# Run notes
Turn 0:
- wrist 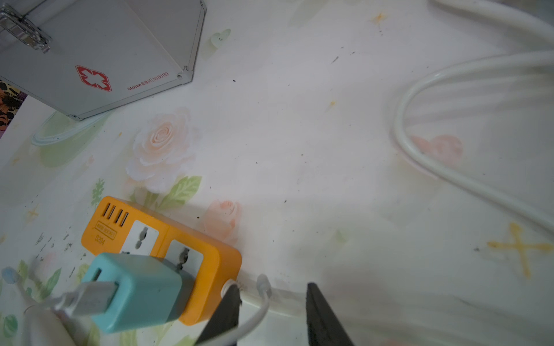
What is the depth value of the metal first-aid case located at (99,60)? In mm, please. 246 millimetres
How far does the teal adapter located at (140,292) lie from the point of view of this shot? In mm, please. 103 millimetres
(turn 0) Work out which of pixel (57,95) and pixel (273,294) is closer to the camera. pixel (273,294)
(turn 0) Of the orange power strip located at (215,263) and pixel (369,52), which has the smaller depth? the orange power strip located at (215,263)
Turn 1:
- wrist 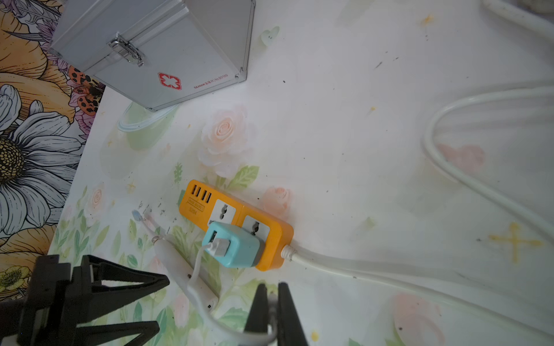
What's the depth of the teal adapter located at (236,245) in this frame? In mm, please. 172 millimetres
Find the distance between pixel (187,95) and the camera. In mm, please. 366 millimetres
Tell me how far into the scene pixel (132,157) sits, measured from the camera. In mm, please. 429 millimetres
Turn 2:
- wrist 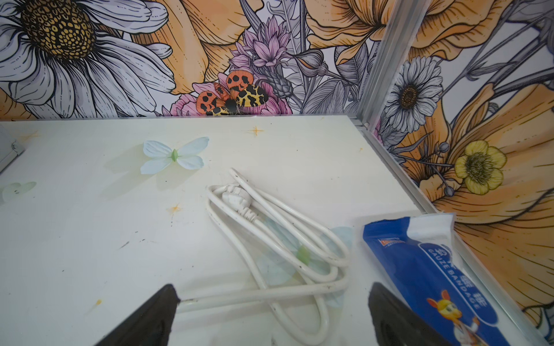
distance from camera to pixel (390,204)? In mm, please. 262 millimetres
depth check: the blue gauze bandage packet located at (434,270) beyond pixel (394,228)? no
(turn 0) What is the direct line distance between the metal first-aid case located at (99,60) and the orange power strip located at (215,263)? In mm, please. 289 millimetres
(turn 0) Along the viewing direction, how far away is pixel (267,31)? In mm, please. 255 millimetres
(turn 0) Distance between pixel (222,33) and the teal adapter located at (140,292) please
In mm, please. 320 millimetres
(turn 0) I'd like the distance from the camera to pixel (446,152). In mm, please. 138 millimetres
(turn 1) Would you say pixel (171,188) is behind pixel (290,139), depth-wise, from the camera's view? yes
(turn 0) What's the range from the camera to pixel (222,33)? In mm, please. 289 millimetres
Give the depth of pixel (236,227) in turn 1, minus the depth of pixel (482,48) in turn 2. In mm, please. -45 millimetres
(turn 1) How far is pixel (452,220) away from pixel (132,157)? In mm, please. 538 millimetres
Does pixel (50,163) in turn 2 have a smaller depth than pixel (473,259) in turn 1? no
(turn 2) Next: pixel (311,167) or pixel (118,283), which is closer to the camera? pixel (118,283)
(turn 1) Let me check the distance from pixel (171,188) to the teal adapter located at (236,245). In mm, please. 230 millimetres
